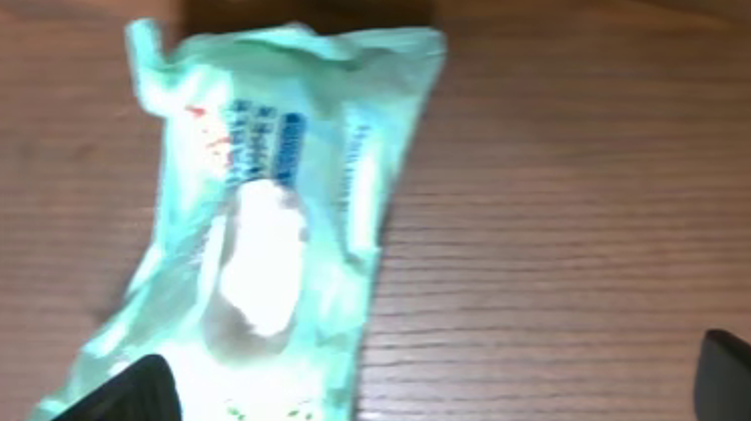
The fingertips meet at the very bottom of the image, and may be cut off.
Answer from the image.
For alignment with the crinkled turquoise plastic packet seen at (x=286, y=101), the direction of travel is left.
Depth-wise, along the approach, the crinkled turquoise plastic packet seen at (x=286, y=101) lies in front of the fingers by 0.065 m.
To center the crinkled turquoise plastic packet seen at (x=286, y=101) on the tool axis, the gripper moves 0.030 m to the left and 0.024 m up.
